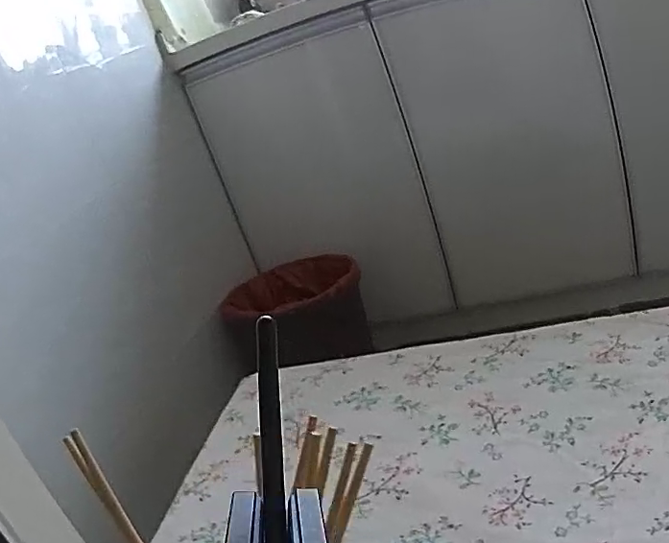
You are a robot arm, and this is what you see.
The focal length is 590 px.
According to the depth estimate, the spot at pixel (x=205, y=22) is 49.7 inches from the camera.
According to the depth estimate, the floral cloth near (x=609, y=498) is 15.5 inches from the camera.
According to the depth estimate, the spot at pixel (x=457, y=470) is 18.7 inches from the camera.
